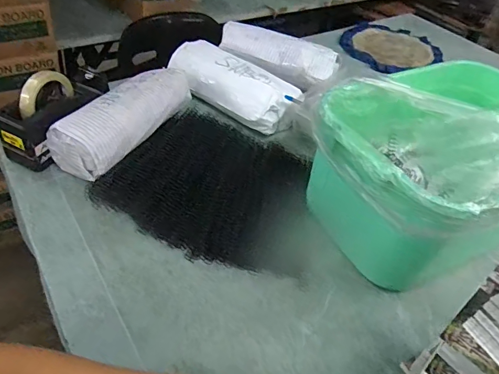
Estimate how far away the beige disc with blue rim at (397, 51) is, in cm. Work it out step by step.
Opposite edges: (338, 40), (443, 60)
Real size ~ 27.9 cm
Size in the image = sqrt((443 - 338)**2 + (60 - 40)**2) = 107 px
Focal length ~ 410 px
Depth = focal length * real size / size in the image = 410 * 27.9 / 107 = 106.9 cm
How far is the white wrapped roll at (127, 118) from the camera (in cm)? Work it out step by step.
Opposite edges: (55, 163), (188, 83)
Real size ~ 26.7 cm
Size in the image = sqrt((188 - 55)**2 + (163 - 83)**2) = 155 px
Depth = focal length * real size / size in the image = 410 * 26.7 / 155 = 70.6 cm
